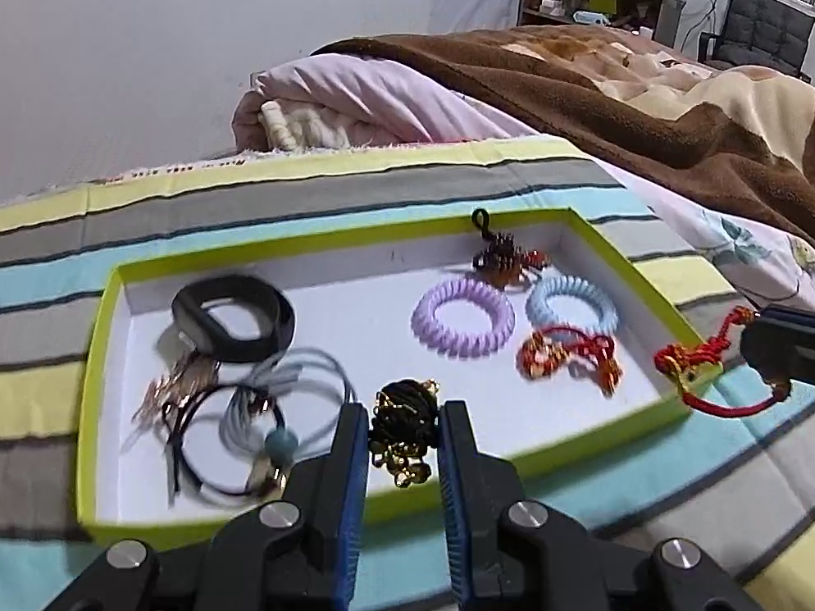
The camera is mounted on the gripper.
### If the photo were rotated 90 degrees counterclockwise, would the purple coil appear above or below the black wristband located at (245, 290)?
above

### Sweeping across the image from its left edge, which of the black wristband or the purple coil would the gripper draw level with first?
the black wristband

